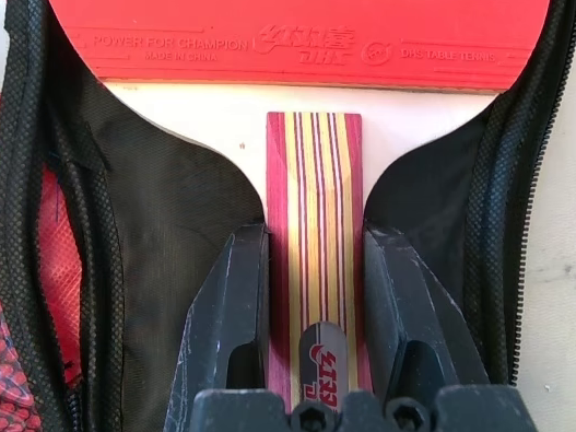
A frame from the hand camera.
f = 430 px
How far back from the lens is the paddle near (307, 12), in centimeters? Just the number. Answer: 10.5
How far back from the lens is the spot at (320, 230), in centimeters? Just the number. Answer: 10.4
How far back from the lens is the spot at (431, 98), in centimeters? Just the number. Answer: 11.3
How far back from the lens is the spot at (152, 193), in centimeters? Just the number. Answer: 12.8
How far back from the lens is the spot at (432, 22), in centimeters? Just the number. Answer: 10.8
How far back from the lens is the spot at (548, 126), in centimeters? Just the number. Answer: 12.3
